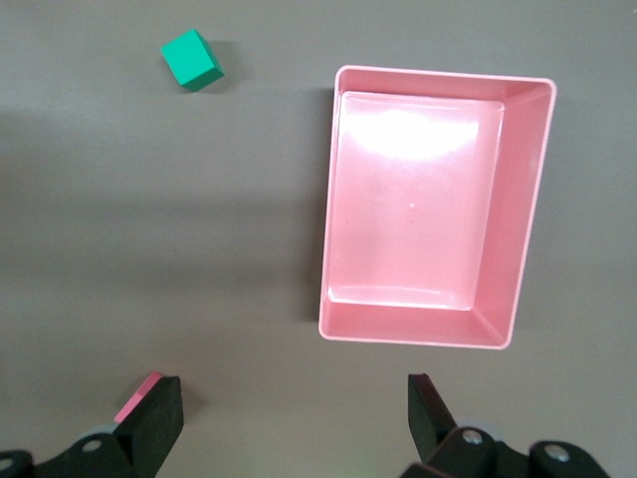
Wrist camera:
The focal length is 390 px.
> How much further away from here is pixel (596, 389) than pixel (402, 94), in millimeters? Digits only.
100
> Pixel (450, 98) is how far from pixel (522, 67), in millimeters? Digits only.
99
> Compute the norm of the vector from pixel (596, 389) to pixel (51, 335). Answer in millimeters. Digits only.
863
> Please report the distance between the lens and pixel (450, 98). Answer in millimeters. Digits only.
510
